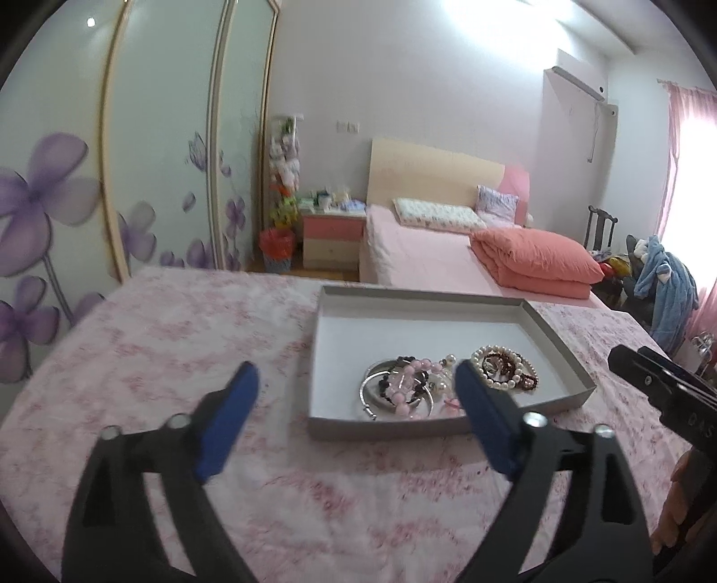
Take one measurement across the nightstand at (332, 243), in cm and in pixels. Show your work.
Actual span: about 44.8 cm
Edge pixels: (331, 269), (334, 210)
Span in the image = sqrt((334 - 331)^2 + (269 - 210)^2) = 59 px
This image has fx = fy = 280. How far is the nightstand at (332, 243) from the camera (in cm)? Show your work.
Depth = focal length * actual span / span in the image = 280 * 44.8 / 59 = 212.6 cm
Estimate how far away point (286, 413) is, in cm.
22.5
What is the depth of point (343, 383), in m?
0.264
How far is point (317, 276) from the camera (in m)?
2.005
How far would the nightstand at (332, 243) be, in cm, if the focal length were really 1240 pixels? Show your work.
Depth = focal length * actual span / span in the image = 1240 * 44.8 / 59 = 941.6 cm
